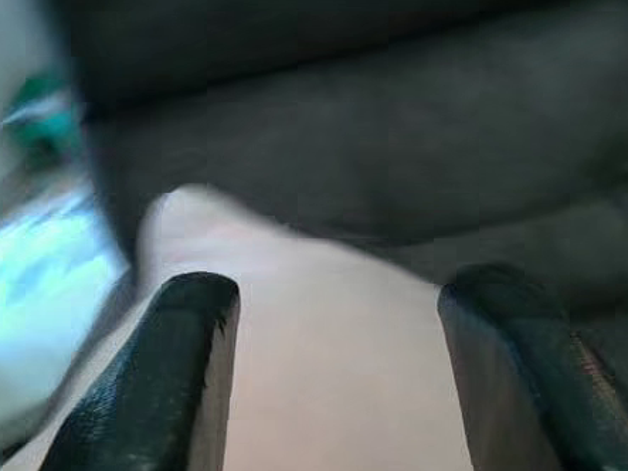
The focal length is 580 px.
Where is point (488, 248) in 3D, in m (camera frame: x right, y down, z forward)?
(0.176, 0.013, 0.583)

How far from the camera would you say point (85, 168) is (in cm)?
63.9

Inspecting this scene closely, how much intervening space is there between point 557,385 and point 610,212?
0.59m

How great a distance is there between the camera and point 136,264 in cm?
64.3

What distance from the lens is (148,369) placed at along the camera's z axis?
63mm

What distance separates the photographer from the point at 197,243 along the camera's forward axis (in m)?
0.43

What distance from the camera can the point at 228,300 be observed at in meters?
0.09

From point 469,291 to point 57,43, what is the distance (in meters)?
0.61

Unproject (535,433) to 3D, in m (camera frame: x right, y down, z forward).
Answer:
(0.025, 0.022, 0.063)

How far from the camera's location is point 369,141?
0.57 meters

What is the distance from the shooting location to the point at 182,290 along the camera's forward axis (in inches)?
3.26

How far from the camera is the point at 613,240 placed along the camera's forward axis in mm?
583

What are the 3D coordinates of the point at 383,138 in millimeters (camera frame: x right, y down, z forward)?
(68, -96, 567)

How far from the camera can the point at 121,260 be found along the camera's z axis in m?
0.66
